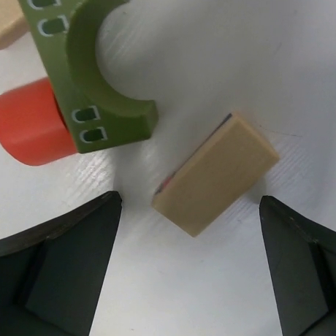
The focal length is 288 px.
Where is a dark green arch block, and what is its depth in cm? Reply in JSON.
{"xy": [87, 70], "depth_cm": 11.1}
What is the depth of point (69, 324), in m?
0.09
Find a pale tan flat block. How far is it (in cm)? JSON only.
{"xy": [215, 172], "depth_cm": 13.2}
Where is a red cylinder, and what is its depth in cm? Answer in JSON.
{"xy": [28, 121], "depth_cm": 11.8}
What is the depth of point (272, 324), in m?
0.19
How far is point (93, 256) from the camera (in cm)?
11.6
